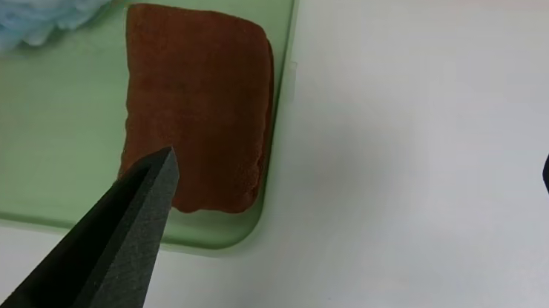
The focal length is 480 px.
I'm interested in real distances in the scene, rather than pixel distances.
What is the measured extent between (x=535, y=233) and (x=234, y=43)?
0.734ft

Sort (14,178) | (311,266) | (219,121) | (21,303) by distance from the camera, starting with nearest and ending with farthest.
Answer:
(21,303), (219,121), (311,266), (14,178)

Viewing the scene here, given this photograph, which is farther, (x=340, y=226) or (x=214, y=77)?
(x=340, y=226)

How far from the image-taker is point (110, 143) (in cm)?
35.6

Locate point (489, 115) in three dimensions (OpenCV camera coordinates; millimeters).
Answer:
(144, -26, 313)

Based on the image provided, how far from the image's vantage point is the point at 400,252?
11.96 inches

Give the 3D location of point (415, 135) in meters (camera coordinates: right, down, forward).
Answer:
(0.096, -0.012, 0.319)

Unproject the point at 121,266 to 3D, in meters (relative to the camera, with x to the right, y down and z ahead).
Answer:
(-0.027, 0.020, 0.086)

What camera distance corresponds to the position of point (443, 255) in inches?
11.75

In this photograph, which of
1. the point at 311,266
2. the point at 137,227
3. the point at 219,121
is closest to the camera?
the point at 137,227

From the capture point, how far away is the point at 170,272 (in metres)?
0.33

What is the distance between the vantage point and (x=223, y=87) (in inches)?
11.48

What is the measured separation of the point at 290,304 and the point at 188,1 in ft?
0.76

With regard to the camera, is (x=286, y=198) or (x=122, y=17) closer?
(x=286, y=198)

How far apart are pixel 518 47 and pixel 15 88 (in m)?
0.36

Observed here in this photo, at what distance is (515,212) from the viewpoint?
296 millimetres

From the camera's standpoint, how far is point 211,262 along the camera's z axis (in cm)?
32.5

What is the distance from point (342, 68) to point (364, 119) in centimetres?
4.1

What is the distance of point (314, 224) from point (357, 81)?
4.09 inches

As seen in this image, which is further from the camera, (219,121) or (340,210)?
(340,210)

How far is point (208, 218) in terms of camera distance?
331 mm

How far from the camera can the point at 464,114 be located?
1.038 feet

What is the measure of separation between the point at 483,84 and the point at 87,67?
0.932ft
